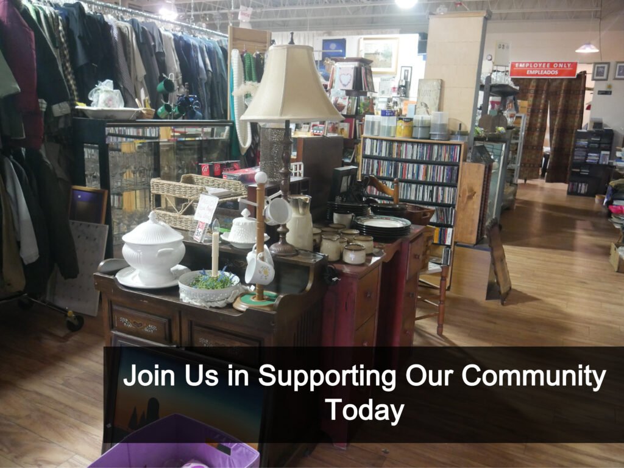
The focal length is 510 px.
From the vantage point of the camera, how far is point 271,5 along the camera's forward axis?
47.6ft

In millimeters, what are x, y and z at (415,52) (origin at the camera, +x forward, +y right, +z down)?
(8781, 1787, -3133)

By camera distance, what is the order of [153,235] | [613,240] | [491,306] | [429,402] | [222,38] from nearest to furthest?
[153,235], [429,402], [491,306], [222,38], [613,240]

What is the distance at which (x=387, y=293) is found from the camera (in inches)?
112

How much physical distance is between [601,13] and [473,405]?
11980mm

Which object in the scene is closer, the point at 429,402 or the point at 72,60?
the point at 429,402

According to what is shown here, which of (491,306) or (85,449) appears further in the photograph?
(491,306)

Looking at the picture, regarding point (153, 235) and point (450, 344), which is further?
point (450, 344)

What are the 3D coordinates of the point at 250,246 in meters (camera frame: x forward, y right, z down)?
(2.15, -0.26, 0.05)

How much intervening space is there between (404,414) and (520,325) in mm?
1704

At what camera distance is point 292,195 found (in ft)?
7.38

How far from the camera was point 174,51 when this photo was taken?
4918mm

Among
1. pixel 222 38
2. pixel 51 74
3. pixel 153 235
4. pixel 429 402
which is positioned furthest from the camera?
pixel 222 38

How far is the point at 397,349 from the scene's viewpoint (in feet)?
9.62

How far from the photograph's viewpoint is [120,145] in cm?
376

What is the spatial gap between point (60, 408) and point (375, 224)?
6.10 feet

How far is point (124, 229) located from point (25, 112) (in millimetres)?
1121

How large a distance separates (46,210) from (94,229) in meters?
0.35

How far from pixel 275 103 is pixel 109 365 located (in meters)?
1.27

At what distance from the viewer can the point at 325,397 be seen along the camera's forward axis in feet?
7.70

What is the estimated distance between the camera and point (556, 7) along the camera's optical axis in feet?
39.3

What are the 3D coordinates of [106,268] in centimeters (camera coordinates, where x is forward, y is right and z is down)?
(220, -88, 15)

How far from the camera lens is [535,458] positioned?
95.0 inches
